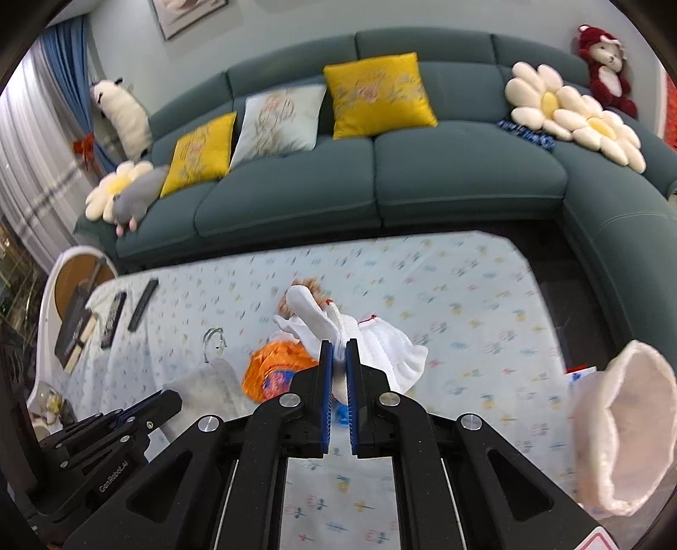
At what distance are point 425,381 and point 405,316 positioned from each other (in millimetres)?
97

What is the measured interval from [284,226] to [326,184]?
8.00 inches

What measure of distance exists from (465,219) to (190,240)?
1048 millimetres

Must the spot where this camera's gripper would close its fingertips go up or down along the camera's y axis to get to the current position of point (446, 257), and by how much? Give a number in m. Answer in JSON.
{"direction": "up", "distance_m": 0.081}

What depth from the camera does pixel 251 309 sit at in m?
0.427

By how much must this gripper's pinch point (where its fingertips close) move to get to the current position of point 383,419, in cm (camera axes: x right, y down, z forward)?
(1.3, 0.7, -5.3)

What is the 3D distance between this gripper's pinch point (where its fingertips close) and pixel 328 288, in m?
0.291

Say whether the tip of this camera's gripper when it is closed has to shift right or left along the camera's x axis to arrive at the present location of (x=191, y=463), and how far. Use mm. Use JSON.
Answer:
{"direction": "left", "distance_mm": 39}

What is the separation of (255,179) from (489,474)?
1026 mm

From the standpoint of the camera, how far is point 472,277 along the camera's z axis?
0.367 m

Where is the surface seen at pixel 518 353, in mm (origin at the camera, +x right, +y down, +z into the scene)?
(230, 89, 273)

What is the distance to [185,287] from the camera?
506 millimetres

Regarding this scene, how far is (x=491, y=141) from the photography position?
0.714m

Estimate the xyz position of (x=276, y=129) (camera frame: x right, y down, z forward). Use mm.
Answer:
(-260, -639, 924)

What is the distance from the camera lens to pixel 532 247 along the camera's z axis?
887mm

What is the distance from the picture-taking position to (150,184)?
41.03 inches

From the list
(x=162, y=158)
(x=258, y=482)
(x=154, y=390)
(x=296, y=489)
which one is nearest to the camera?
(x=258, y=482)

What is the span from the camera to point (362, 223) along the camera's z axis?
2.800ft

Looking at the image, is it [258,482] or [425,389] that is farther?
[425,389]

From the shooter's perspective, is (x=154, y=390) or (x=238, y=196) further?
(x=238, y=196)

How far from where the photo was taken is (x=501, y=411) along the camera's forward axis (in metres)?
0.236

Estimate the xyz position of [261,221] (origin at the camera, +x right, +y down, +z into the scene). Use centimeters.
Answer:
(-27.0, -21.6, 85.8)

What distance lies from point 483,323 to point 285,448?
0.327 meters

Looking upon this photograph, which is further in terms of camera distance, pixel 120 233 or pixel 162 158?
pixel 162 158

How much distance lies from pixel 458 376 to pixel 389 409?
0.252 meters

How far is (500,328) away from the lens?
0.303 metres

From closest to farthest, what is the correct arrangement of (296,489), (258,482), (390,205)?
(258,482) < (296,489) < (390,205)
